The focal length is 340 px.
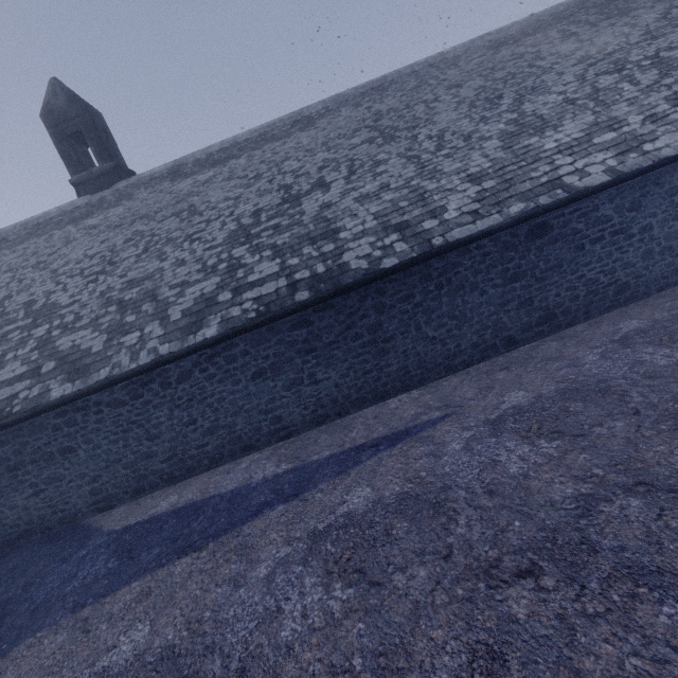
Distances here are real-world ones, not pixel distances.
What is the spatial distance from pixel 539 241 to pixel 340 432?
615 centimetres

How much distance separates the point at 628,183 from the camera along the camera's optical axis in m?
7.50

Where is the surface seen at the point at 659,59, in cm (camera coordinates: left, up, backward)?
(-871, 758, -921)

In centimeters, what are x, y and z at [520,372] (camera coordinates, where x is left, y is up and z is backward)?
(-370, -68, -690)

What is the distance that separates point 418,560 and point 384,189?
8116mm

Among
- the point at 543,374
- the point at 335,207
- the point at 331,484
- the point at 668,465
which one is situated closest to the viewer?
the point at 668,465

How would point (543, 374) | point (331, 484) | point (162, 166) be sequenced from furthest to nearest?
1. point (162, 166)
2. point (543, 374)
3. point (331, 484)

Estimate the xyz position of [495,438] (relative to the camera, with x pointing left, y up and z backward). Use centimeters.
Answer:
(-243, -154, -527)

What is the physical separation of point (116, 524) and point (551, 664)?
8066mm

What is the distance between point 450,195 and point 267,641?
8.73m

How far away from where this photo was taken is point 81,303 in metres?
9.15

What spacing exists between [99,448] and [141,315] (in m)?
3.21

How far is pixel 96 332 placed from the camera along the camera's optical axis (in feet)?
27.2

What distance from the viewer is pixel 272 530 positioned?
5.20m

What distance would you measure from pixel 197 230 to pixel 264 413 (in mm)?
5834

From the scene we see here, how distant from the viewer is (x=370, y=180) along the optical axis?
914cm

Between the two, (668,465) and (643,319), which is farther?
(643,319)

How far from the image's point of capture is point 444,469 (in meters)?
5.03

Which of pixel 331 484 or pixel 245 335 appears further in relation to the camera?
pixel 245 335

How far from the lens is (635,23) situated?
34.4 ft

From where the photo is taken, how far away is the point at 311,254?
26.5 ft

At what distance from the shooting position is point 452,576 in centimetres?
347

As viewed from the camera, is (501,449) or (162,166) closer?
(501,449)
